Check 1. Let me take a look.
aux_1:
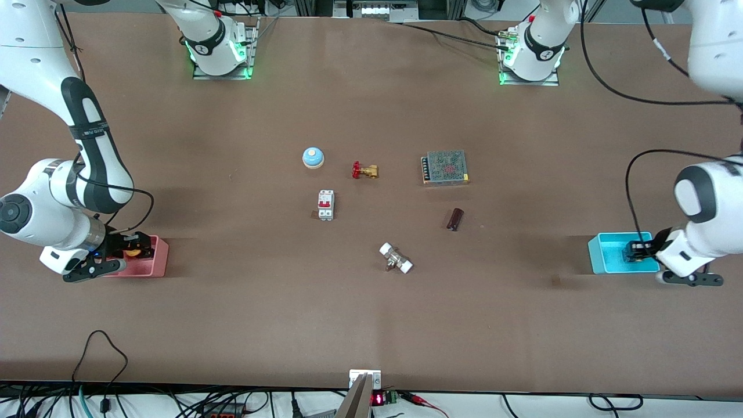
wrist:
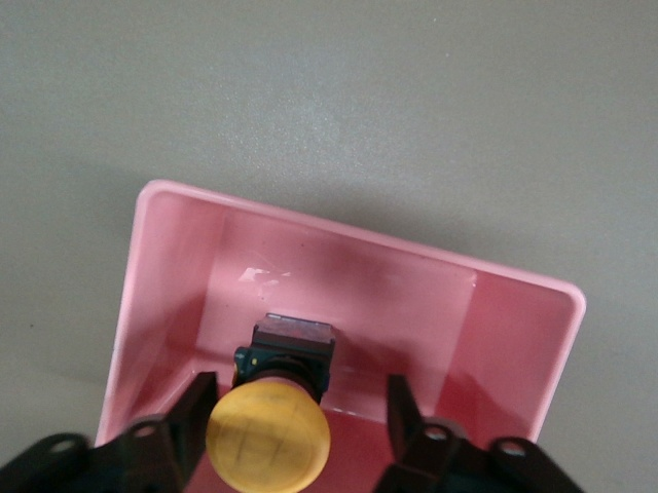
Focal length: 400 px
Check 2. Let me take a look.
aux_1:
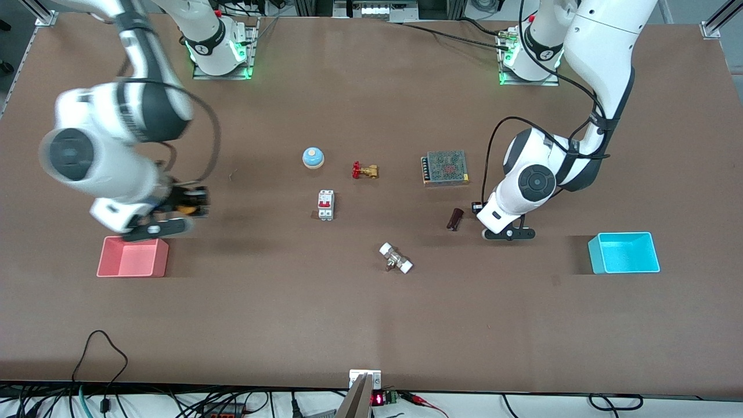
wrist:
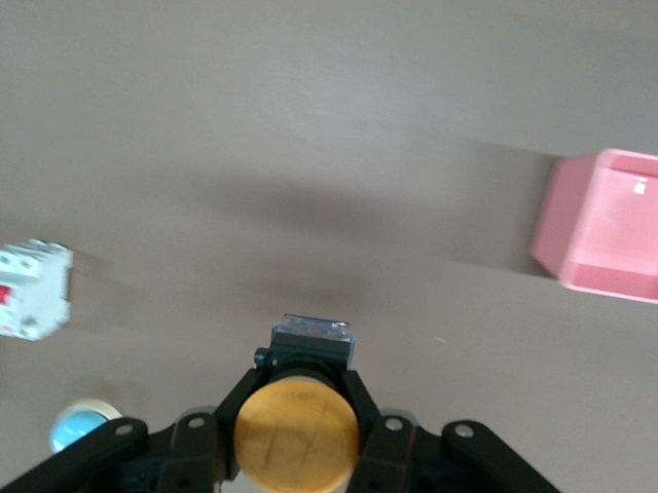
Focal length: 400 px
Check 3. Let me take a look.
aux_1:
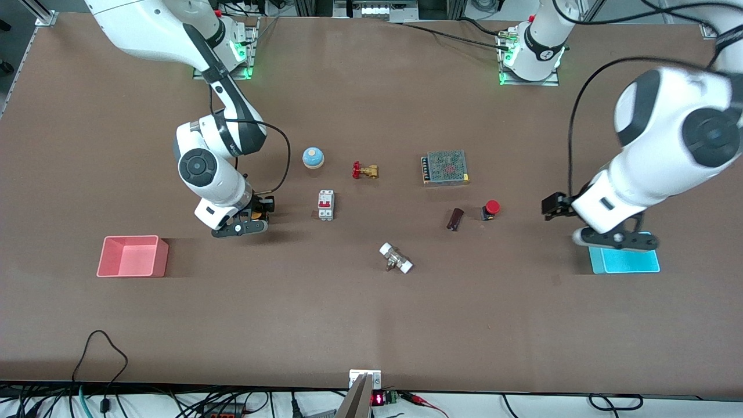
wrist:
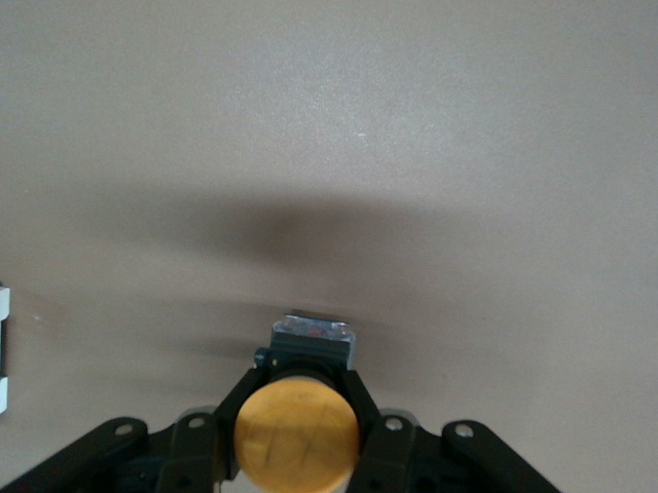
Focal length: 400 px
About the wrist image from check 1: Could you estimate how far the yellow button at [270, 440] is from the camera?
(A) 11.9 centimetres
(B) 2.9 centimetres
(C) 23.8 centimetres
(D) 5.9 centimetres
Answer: A
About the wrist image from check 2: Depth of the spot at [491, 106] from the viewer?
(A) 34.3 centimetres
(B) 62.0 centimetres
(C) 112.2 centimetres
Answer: A
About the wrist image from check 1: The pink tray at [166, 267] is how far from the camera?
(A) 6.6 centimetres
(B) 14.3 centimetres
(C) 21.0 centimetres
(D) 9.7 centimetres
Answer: B
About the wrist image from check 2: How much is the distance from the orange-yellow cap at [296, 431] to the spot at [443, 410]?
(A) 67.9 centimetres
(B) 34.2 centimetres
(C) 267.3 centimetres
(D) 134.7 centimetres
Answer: B
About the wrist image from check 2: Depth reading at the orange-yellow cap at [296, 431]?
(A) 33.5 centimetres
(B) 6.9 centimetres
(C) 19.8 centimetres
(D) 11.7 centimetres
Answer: D
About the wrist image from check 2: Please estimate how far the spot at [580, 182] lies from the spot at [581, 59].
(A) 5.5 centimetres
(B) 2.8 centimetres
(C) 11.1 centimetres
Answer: C
